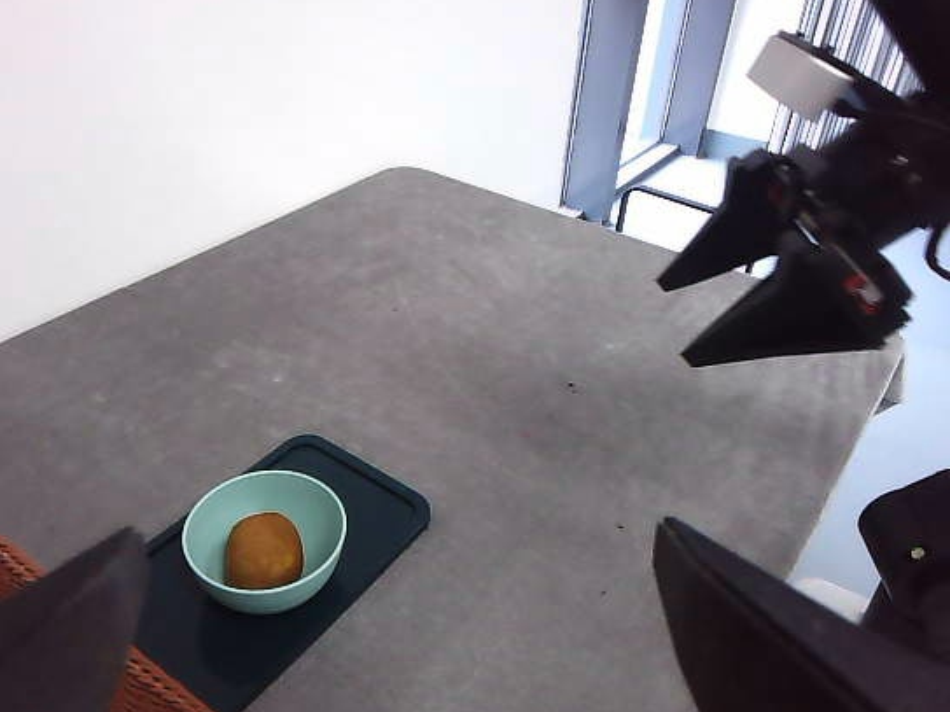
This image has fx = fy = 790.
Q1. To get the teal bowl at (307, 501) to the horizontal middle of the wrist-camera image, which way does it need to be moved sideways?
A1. Right.

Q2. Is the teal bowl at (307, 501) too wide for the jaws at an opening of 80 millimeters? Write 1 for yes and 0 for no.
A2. 1

